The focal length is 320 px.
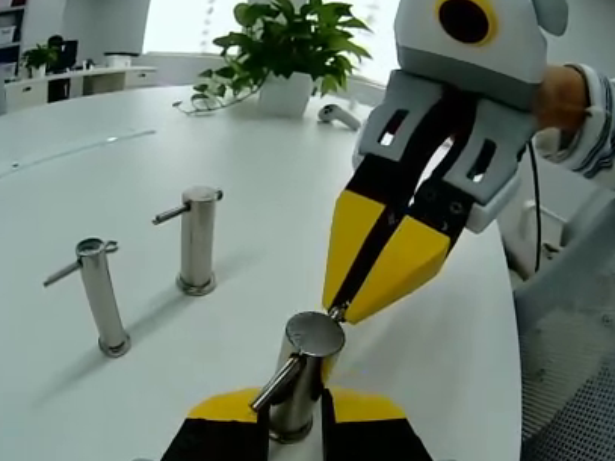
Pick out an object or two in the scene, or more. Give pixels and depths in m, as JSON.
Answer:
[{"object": "potted plant", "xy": [292, 40], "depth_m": 0.674}, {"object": "upright metal pin", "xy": [302, 368], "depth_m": 0.091}]

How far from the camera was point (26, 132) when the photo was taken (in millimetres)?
419

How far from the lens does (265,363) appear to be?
15.6 centimetres

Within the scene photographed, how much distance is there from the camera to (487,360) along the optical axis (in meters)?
0.187

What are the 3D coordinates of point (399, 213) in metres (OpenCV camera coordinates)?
(0.040, -0.007, 0.134)

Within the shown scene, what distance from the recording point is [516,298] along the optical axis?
272 millimetres

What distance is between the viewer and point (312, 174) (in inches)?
17.01

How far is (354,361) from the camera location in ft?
0.556

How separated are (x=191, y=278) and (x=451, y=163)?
0.513 ft

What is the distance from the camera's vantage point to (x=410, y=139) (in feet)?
0.453

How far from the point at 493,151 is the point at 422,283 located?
6.9 cm

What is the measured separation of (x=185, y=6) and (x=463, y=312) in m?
3.887

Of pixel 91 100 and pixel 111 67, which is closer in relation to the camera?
pixel 91 100

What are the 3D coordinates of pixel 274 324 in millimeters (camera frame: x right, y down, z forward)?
(-19, 55, 182)

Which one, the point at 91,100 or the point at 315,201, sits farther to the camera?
the point at 91,100

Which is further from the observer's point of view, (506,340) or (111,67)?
(111,67)

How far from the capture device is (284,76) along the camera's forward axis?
2.337 ft

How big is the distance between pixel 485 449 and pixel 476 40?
203 mm
